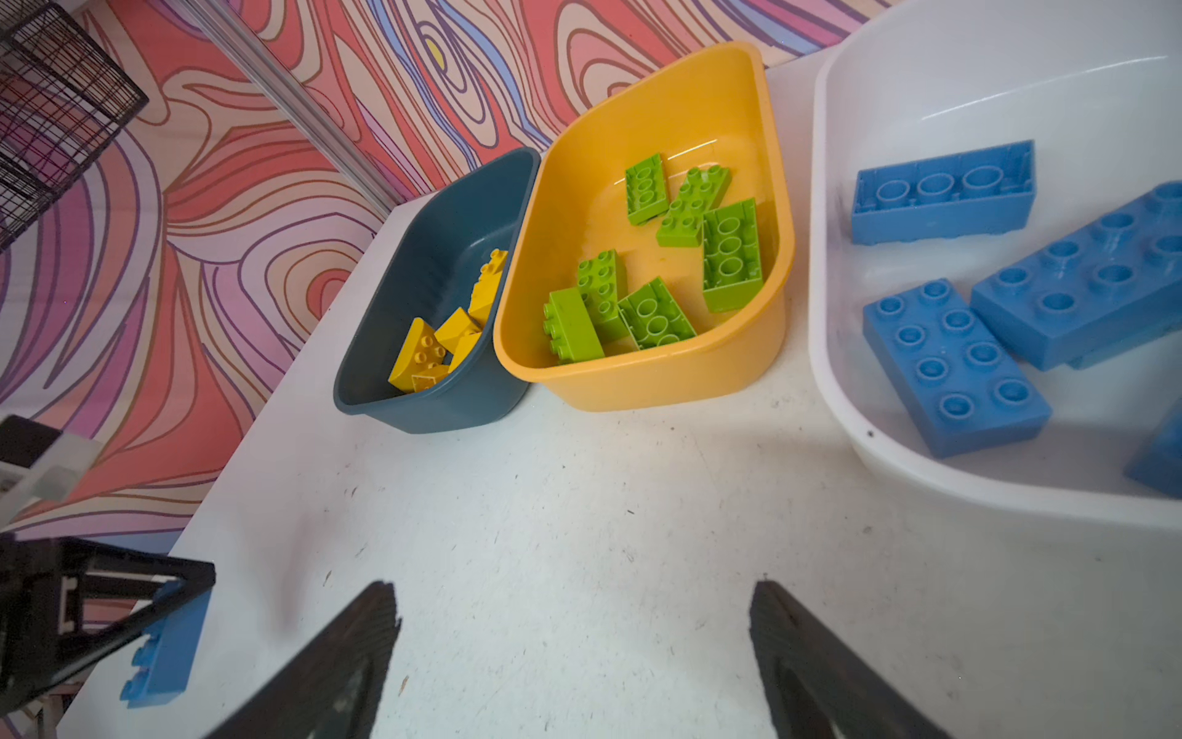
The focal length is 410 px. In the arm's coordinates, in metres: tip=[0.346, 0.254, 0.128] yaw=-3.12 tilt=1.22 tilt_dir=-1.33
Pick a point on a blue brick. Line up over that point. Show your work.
Blue brick: at (966, 393)
Going straight down, the gripper lands at: (705, 662)
Gap right in the image ≈ 0.120 m
Gap up in the image ≈ 0.068 m
Image right, in the arm's axes = (cos(yaw), sin(yaw)) = (cos(-3.12), sin(-3.12)) = (-1.000, -0.022)
Image up, in the arm's axes = (-sin(yaw), cos(yaw)) = (0.022, -1.000)
Move = gap right × image right + gap up × image up = 0.120 × (-1.000, -0.022) + 0.068 × (0.022, -1.000) = (-0.119, -0.071) m
Goal = tip + move = (0.346, 0.254) + (-0.119, -0.071) = (0.227, 0.183) m
Distance to move = √((-0.119)² + (-0.071)²) = 0.139 m
Lined up before moving (within 0.02 m)? 0.139 ≥ 0.02, so no
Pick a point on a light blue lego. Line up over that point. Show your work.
Light blue lego: at (166, 655)
Going straight down, the gripper lands at: (705, 662)
Gap right in the image ≈ -0.295 m
Gap up in the image ≈ 0.013 m
Image right, in the arm's axes = (cos(yaw), sin(yaw)) = (cos(-3.12), sin(-3.12)) = (-1.000, -0.022)
Image up, in the arm's axes = (-sin(yaw), cos(yaw)) = (0.022, -1.000)
Move = gap right × image right + gap up × image up = -0.295 × (-1.000, -0.022) + 0.013 × (0.022, -1.000) = (0.295, -0.007) m
Goal = tip + move = (0.346, 0.254) + (0.295, -0.007) = (0.641, 0.247) m
Distance to move = √(0.295² + (-0.007)²) = 0.295 m
Lined up before moving (within 0.02 m)? 0.295 ≥ 0.02, so no
